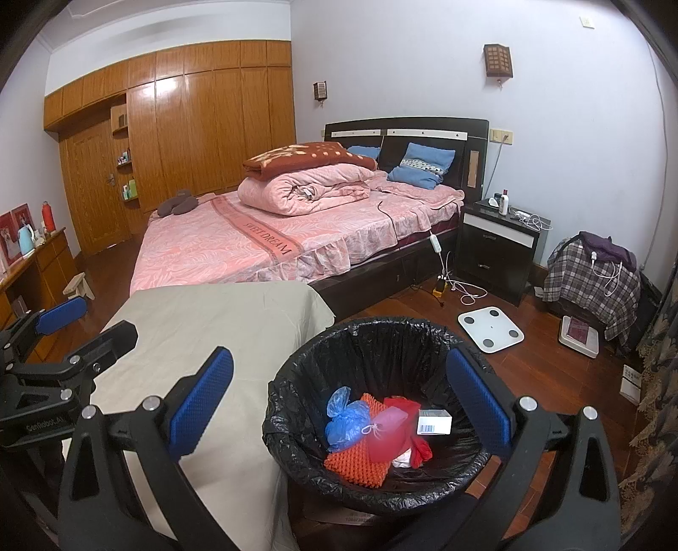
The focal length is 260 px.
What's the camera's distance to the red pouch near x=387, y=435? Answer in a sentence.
The red pouch near x=387, y=435 appears at a camera distance of 362 mm.
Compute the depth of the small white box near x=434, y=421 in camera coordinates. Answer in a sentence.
From the lens, the small white box near x=434, y=421 is about 355 mm away.
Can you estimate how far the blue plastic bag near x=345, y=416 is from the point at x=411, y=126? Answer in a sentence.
The blue plastic bag near x=345, y=416 lies at a distance from the point at x=411, y=126 of about 2078 mm.
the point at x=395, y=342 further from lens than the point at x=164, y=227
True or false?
false
